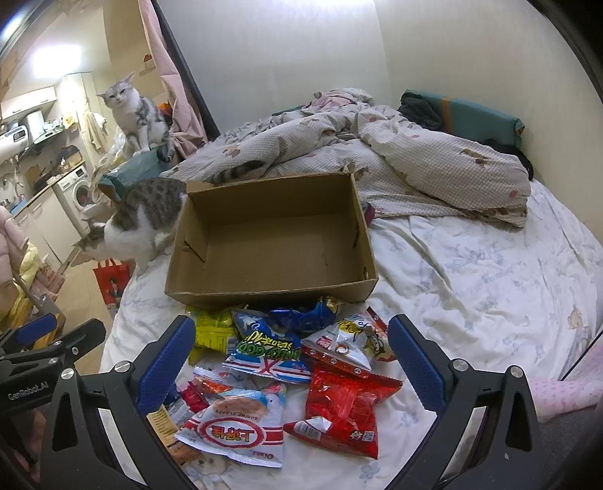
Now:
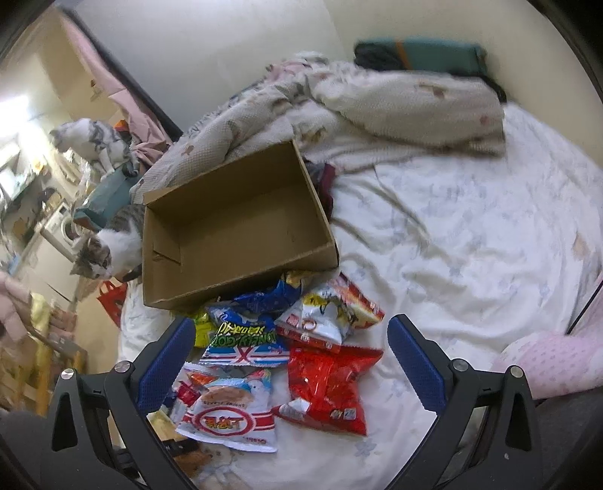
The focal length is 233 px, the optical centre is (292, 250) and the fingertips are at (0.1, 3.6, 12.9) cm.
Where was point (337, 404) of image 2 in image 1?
[358, 425]
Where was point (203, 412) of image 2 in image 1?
[212, 421]
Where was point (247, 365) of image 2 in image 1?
[269, 377]
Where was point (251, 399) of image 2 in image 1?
[266, 413]
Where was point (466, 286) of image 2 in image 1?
[477, 338]
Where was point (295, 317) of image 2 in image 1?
[327, 340]
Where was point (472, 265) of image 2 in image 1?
[483, 321]
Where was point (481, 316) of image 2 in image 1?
[486, 364]
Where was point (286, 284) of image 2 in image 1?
[326, 307]
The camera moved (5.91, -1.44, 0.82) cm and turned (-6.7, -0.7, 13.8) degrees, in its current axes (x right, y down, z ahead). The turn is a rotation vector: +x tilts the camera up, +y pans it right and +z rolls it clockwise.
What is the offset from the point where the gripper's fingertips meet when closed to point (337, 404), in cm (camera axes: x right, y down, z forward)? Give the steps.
Same point in image 1: (358, 425)
Lens distortion: too large to triangulate
Estimated depth: about 17.3 cm
Right of the camera: about 4.0 cm
Down from the camera: about 13.8 cm
From the fingertips = (right, down, depth) - fingertips = (4.0, 13.8, 17.3) - (0.1, 3.6, 12.9) = (3.9, 10.2, 4.4) cm
Between the fingers? no
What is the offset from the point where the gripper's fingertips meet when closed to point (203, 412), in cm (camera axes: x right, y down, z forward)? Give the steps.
Same point in image 1: (212, 421)
Lens distortion: too large to triangulate
Estimated depth: about 19.7 cm
Right of the camera: about -9.8 cm
Down from the camera: about 17.9 cm
From the fingertips = (right, down, depth) - fingertips = (-9.8, 17.9, 19.7) - (0.1, 3.6, 12.9) = (-9.9, 14.3, 6.8) cm
Between the fingers? no
